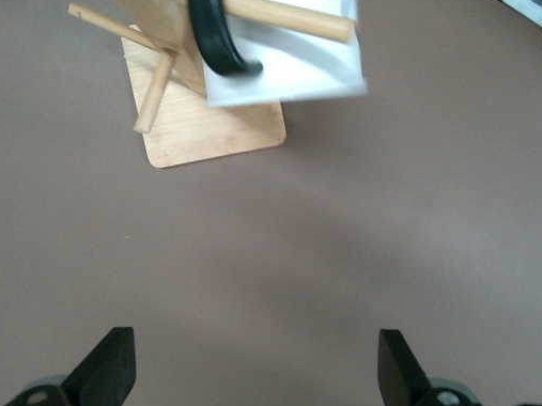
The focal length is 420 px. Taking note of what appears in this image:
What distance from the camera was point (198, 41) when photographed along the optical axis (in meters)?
0.17

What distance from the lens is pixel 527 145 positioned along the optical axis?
20.02 inches

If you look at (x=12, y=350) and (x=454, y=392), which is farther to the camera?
(x=12, y=350)

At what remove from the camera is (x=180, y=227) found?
0.49 meters

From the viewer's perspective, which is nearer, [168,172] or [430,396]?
[430,396]

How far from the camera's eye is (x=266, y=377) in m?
0.52

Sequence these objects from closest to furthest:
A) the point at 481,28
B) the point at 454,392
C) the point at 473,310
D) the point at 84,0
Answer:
the point at 454,392
the point at 84,0
the point at 481,28
the point at 473,310

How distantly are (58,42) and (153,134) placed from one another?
0.474ft

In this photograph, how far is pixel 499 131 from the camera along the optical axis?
1.653ft

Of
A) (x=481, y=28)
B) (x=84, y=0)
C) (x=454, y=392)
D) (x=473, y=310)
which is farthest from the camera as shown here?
(x=473, y=310)

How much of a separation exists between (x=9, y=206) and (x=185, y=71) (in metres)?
0.29

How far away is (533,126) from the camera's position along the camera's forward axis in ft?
1.66

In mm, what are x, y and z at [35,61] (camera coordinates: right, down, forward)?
(-260, -157, 459)

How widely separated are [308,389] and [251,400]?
2.87 inches

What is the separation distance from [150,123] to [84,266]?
0.30 meters

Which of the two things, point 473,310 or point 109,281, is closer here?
point 109,281

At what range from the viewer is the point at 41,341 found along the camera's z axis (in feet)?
1.64

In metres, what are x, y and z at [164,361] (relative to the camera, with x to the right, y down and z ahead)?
(-0.131, 0.194, 0.512)

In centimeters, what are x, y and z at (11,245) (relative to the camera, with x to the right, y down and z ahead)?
(-29.9, 4.8, 48.2)

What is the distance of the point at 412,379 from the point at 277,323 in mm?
414

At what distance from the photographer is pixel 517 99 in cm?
50.0

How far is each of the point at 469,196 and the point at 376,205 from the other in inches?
4.75

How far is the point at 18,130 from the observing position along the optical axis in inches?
18.39
